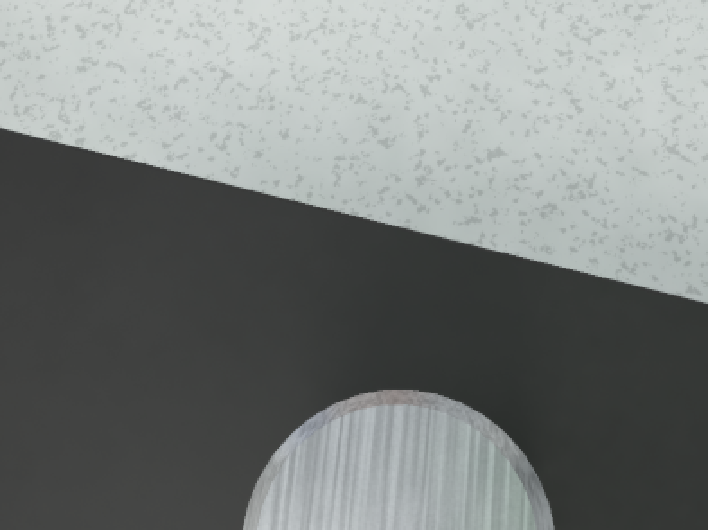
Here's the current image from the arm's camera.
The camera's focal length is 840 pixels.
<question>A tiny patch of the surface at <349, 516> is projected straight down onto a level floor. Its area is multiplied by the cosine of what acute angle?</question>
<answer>Around 0°.</answer>
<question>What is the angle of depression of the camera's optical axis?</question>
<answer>Around 69°.</answer>
